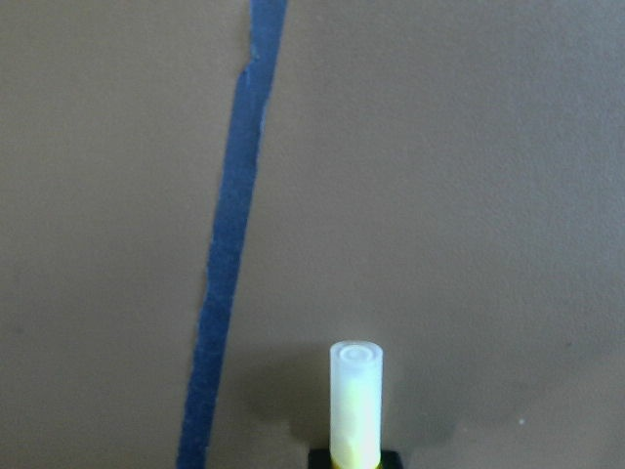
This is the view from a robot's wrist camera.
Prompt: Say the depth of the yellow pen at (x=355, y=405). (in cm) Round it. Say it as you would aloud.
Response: thirteen centimetres

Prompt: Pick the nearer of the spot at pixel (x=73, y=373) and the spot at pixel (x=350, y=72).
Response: the spot at pixel (x=350, y=72)

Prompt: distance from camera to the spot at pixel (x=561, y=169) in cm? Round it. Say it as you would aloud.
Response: thirteen centimetres

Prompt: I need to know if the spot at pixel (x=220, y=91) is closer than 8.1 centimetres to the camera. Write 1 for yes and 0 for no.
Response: 0

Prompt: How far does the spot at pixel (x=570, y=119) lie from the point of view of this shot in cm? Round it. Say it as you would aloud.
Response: thirteen centimetres

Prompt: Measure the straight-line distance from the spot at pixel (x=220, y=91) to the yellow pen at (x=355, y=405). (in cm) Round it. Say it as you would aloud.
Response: ten centimetres

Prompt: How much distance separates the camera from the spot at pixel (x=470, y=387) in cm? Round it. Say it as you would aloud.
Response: fourteen centimetres

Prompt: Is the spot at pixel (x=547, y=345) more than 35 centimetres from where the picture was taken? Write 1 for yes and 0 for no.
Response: 0

